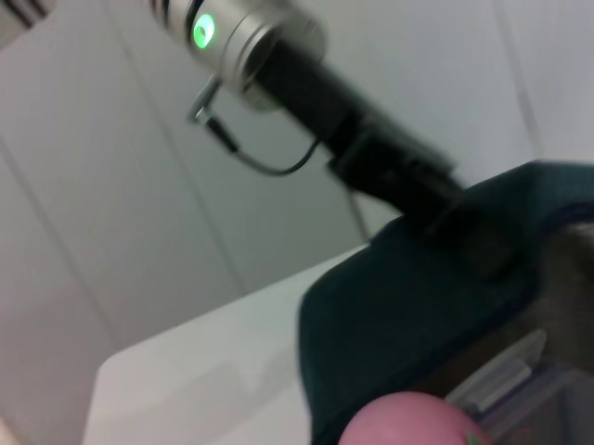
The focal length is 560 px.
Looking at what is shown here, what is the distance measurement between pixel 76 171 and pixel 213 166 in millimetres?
340

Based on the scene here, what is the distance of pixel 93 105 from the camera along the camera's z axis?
1.390 m

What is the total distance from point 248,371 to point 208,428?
3.16 inches

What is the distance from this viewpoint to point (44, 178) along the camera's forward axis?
141.9 cm

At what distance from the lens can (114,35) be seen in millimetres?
1356

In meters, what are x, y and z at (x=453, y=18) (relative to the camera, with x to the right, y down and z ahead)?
(0.175, -0.241, 0.660)

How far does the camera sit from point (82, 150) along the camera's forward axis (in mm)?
1415

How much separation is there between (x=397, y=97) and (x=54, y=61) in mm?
886

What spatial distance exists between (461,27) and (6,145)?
1.166 meters

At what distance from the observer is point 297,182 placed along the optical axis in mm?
1520

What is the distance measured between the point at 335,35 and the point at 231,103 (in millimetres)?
448

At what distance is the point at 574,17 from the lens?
0.490 metres

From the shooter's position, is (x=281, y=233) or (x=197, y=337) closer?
(x=197, y=337)

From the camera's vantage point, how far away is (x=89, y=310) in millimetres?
1527

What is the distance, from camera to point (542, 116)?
1.937 feet

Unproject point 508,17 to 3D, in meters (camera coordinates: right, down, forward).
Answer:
(0.206, -0.209, 0.571)

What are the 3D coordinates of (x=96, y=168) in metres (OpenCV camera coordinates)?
(-0.522, -0.142, 1.432)

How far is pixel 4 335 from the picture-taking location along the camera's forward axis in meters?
1.508

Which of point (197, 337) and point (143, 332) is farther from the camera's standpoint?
point (143, 332)

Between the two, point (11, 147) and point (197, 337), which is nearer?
point (197, 337)

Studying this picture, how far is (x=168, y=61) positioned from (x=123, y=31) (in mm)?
120
